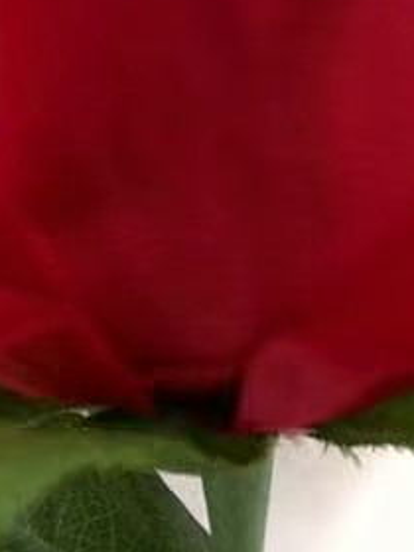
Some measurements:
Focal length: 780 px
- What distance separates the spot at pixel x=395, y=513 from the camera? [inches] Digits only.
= 6.2
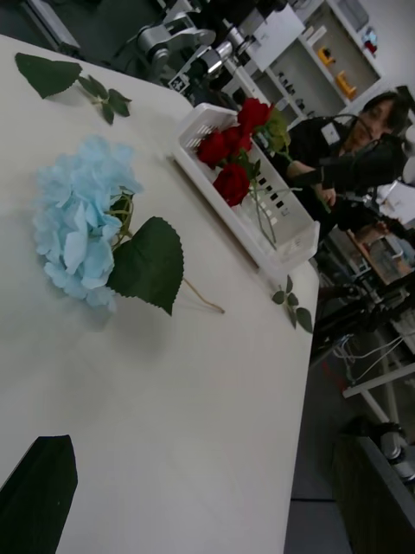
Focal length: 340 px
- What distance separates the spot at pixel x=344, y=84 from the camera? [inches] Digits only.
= 189.9
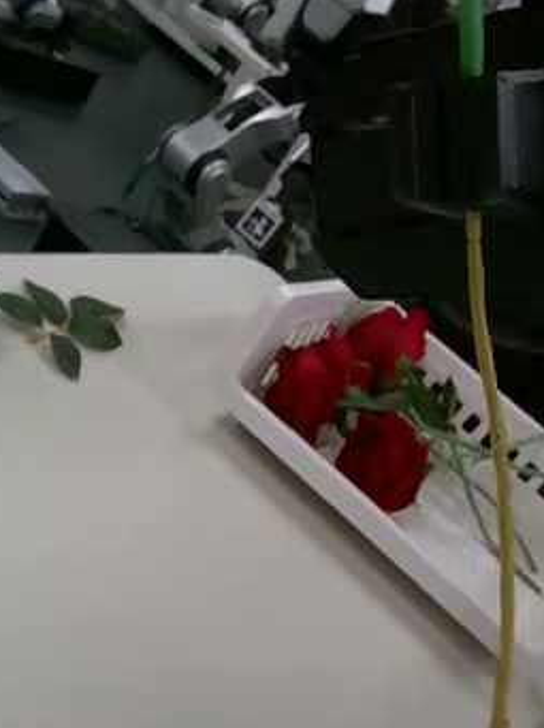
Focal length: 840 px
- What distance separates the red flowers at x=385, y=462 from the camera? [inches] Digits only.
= 26.7
